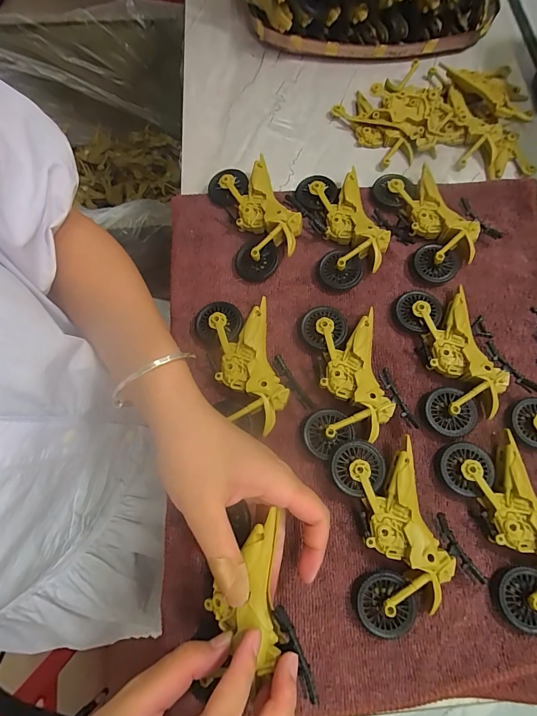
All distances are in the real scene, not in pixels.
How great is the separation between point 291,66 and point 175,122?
43.6cm

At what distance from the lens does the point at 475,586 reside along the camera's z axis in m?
0.229

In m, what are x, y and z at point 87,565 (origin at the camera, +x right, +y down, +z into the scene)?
(-0.157, 0.181, 0.309)

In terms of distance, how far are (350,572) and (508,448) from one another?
13.8 centimetres

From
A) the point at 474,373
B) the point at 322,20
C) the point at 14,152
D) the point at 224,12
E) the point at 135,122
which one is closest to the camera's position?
the point at 14,152

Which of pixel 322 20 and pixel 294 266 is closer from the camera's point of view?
pixel 294 266

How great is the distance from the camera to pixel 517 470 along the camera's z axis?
23.6cm

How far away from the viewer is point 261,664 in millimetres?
190

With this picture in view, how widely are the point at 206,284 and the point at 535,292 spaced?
0.917 ft

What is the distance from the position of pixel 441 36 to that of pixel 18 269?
1.573ft

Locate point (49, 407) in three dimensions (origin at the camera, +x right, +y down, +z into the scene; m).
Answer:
(-0.136, 0.031, 0.221)

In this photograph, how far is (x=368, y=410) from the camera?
0.248 meters

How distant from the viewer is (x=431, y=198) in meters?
0.305

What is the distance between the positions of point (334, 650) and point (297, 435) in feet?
0.444

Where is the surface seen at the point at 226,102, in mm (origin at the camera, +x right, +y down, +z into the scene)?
(-45, -276, 379)

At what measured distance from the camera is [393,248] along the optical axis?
0.308 meters

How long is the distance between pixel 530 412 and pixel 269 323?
8.23 inches

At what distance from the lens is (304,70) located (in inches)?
15.28

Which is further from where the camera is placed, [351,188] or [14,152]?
[351,188]

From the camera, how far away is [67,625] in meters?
0.332

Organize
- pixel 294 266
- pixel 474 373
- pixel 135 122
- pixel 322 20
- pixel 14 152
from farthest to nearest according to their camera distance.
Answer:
pixel 135 122
pixel 322 20
pixel 294 266
pixel 474 373
pixel 14 152

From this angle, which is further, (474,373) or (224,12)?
(224,12)

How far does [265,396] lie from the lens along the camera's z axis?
0.826 feet
